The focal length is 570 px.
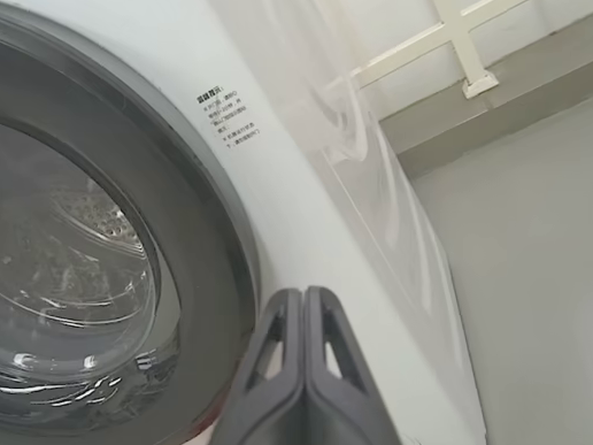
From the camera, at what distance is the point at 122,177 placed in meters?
0.432

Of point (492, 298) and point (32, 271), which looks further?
point (492, 298)

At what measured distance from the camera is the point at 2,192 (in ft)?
1.707

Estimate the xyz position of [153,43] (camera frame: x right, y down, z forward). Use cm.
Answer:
(-10.4, -12.9, 41.3)

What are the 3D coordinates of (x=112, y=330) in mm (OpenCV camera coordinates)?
(-200, 116, 597)

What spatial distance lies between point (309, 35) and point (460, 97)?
0.737m

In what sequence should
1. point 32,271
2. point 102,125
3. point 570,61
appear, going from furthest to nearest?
point 570,61 → point 32,271 → point 102,125

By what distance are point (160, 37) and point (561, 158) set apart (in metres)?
0.881

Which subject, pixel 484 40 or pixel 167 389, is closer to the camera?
pixel 167 389

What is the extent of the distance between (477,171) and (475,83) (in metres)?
0.230

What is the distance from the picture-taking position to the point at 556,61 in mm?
1246

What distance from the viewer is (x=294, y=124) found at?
18.09 inches

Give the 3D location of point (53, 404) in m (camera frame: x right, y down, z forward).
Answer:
(-0.263, 0.196, 0.590)

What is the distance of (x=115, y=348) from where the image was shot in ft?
1.959

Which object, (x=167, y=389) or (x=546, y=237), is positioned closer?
(x=167, y=389)

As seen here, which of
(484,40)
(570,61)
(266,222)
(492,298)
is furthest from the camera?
(484,40)

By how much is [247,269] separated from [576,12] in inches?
48.87

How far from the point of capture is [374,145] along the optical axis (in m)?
0.769

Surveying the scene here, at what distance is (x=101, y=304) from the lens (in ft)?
1.913

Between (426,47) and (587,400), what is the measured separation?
893 mm

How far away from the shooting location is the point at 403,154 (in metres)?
1.264

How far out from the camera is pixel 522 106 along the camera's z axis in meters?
1.204

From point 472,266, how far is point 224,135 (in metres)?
0.621
